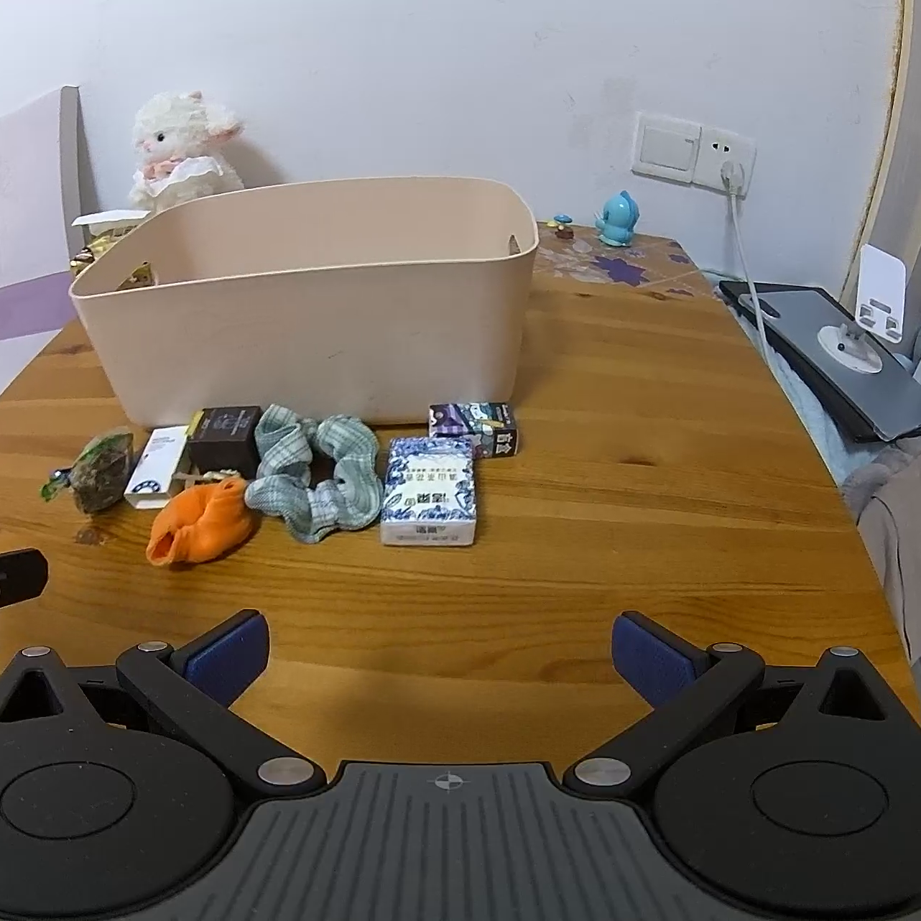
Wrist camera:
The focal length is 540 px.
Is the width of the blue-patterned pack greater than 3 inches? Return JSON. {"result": false}
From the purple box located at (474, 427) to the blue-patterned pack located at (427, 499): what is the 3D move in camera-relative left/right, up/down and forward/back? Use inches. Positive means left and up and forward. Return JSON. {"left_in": 1.0, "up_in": -1.6, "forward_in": -1.5}
